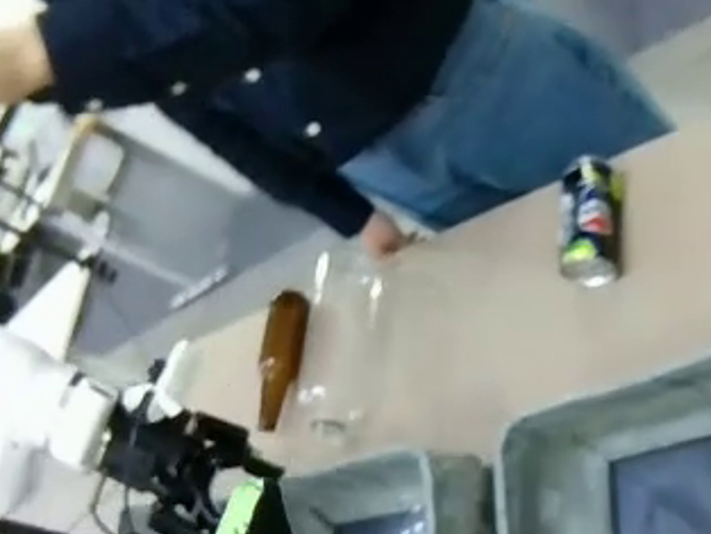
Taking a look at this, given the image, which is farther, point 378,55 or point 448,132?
point 448,132

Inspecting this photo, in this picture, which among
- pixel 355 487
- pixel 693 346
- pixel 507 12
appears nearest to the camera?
pixel 693 346

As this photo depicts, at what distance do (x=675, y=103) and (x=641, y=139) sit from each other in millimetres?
1008

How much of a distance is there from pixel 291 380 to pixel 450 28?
497 mm

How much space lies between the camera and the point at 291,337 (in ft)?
3.58

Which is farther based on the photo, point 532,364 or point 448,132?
point 448,132

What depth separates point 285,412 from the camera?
42.56 inches

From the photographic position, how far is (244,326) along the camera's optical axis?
1.27m

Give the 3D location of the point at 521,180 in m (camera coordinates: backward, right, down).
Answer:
(-1.010, 0.203, -0.108)

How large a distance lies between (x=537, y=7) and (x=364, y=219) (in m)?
0.35

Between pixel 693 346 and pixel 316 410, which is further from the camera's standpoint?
pixel 316 410

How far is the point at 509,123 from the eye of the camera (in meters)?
0.95

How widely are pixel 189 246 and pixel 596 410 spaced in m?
3.48

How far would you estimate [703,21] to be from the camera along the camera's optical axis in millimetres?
1952

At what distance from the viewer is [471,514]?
677mm

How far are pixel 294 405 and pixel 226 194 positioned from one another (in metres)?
2.84

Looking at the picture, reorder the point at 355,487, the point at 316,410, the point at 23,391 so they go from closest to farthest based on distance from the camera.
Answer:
the point at 23,391, the point at 355,487, the point at 316,410

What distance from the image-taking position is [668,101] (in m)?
1.93

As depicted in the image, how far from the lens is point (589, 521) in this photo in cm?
61.3

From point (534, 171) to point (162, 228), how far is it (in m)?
3.56

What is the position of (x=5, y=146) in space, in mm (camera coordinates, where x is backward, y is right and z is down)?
(-5177, -2338, -796)

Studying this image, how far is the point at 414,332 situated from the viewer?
931mm

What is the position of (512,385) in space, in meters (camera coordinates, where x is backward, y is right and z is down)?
(-0.780, 0.149, 0.113)
